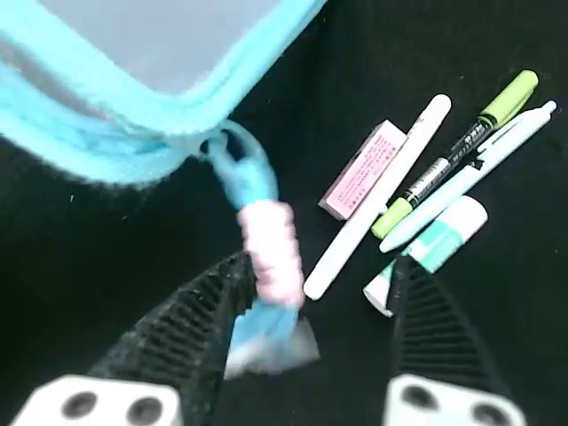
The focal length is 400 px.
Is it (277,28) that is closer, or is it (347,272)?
(277,28)

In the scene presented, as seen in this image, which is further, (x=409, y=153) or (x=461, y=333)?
(x=409, y=153)

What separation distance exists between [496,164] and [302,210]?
0.418 feet

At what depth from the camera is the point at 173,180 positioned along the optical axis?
0.224m

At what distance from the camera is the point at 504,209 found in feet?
0.827

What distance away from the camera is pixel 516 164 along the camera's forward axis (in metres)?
0.255

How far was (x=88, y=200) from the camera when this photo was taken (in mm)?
217

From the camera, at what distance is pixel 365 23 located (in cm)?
24.6

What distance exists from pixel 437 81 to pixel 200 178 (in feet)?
0.515

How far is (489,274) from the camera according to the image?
24.8 cm

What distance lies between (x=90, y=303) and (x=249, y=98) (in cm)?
14.2

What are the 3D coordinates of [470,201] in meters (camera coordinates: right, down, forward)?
(0.109, -0.005, 0.231)

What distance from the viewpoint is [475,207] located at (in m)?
0.230

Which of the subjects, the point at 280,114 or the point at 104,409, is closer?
the point at 104,409

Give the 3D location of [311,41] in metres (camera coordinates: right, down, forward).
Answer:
(0.020, -0.100, 0.241)

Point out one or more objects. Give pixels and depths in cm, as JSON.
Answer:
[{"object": "green marker", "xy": [453, 161], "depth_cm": 24.1}, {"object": "teal-and-white tube", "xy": [425, 252], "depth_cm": 22.4}, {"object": "white pen", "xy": [381, 204], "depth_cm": 23.2}, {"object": "pink eraser", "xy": [358, 169], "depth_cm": 22.5}]

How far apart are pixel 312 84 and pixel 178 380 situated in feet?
0.639

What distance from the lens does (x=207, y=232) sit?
224mm
